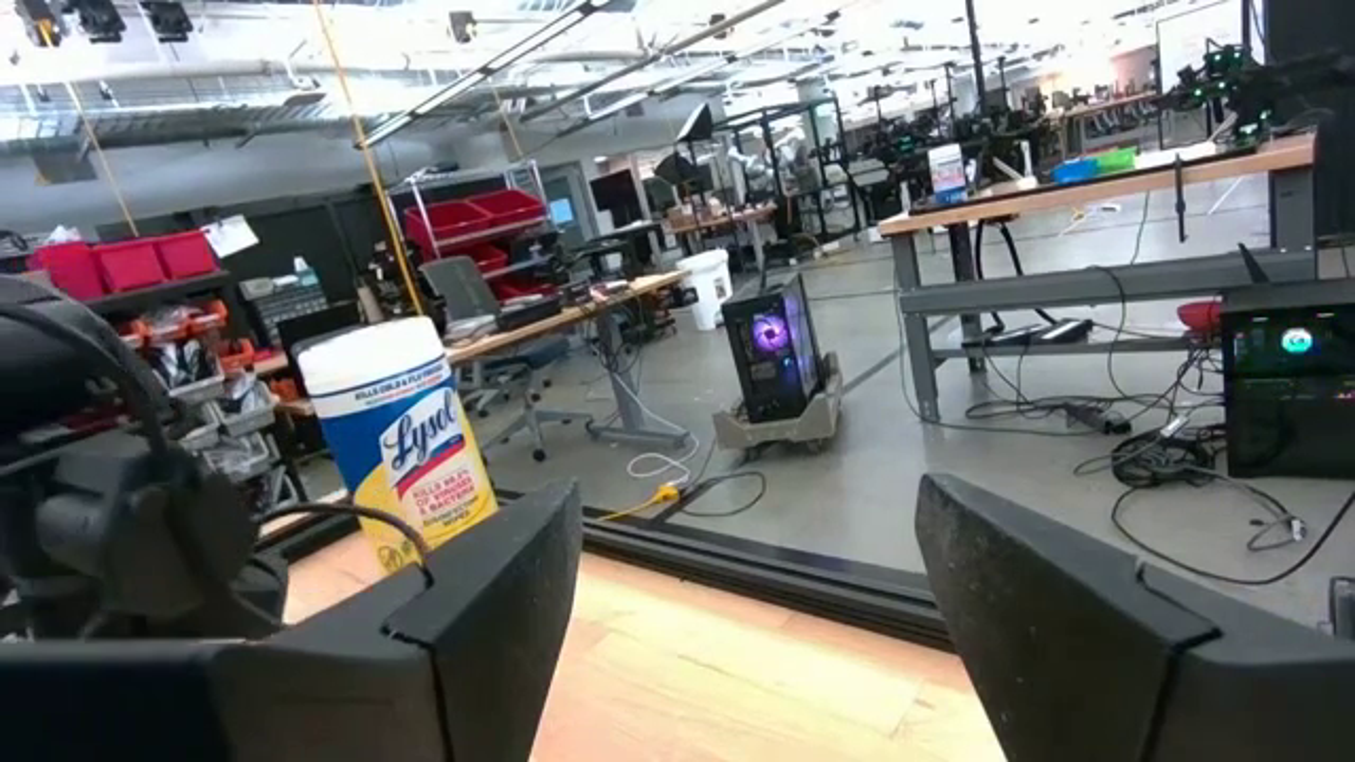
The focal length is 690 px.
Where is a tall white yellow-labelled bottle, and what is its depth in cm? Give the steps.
Location: (377, 377)
Edges: (334, 458), (463, 414)
Size in the image = √((463 - 334)² + (458 - 414)²) = 136 px
True size ≈ 9.8 cm
Depth = focal length × true size / size in the image = 690 × 9.8 / 136 = 49.7 cm
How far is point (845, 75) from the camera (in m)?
4.84
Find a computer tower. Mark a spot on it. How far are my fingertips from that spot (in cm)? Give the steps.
Where the fingertips would meet: pixel (748, 503), depth ≈ 10.9 cm
Computer tower: pixel (769, 327), depth ≈ 251.0 cm
Ahead = object depth - fingertip depth = 251.0 - 10.9 = 240.1 cm
Right of the fingertips ≈ 30.8 cm
Down from the fingertips ≈ -23.1 cm
Distance = √(ahead² + right² + down²) = √(240.1² + 30.8² + (-23.1)²) = 243.2 cm
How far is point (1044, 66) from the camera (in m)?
4.23
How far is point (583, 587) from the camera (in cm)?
50.3
